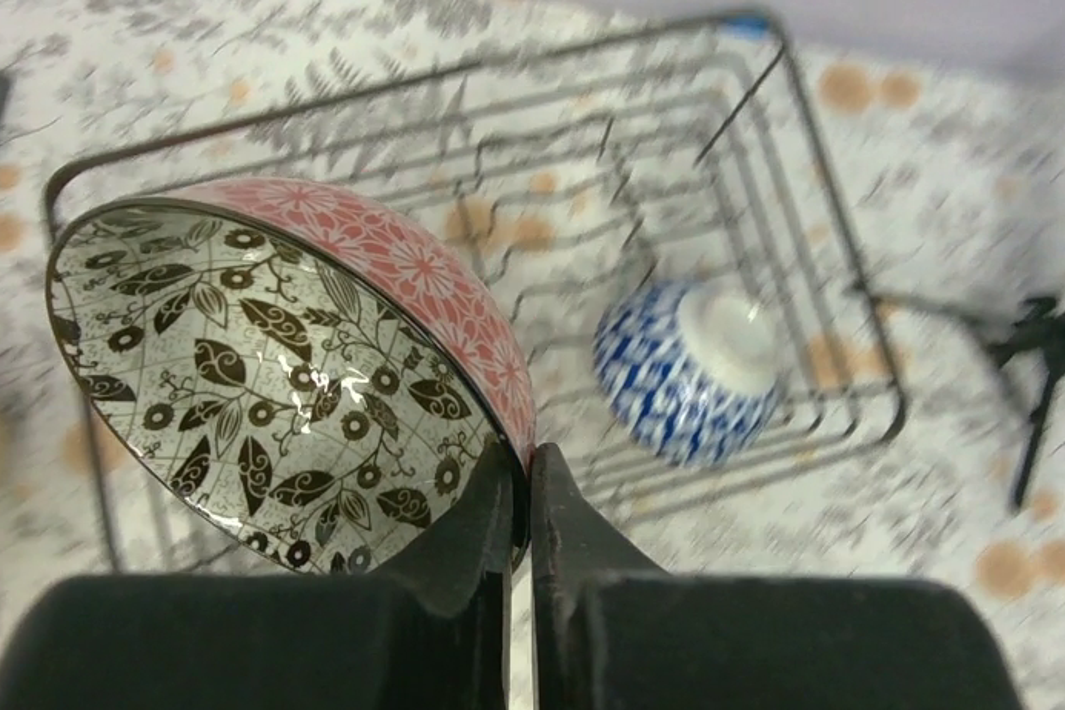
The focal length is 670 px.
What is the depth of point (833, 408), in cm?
45.4
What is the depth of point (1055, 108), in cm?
48.9
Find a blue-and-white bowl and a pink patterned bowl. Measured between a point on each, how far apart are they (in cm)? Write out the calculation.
Blue-and-white bowl: at (686, 341), depth ≈ 34.7 cm
Pink patterned bowl: at (297, 360), depth ≈ 18.5 cm
Difference across the image ≈ 14.7 cm
Depth difference = 34.7 − 18.5 = 16.2 cm
Straight-line distance = √(difference across the image² + depth difference²) = √(14.7² + 16.2²) = 21.9 cm
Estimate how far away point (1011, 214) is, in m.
0.477
